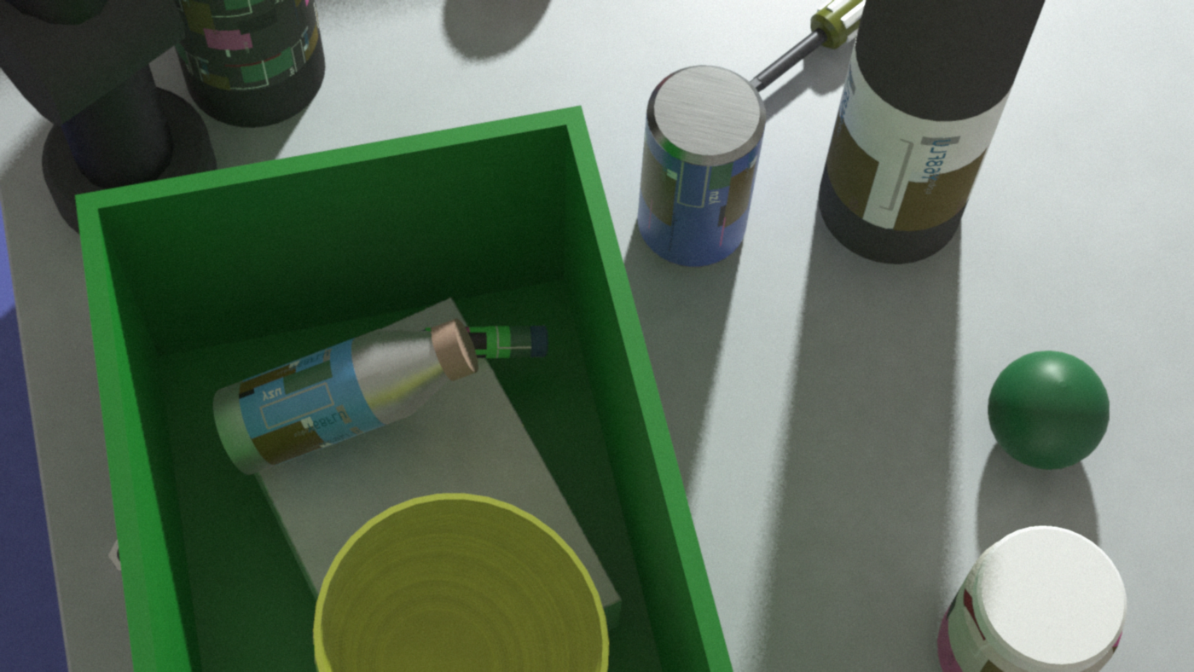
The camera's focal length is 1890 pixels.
### Work out how far the point at (x=240, y=403) is from the camera's viewpoint.
around 97.8 cm

### Work out how far the ball at (x=1048, y=409) is from the camera's viewpoint.
around 102.6 cm

### Work out how far the jar at (x=1035, y=607) is from the camera's viewpoint.
around 93.8 cm

### Work out how far the bottle at (x=339, y=393) is from the camera's viewpoint.
around 96.5 cm

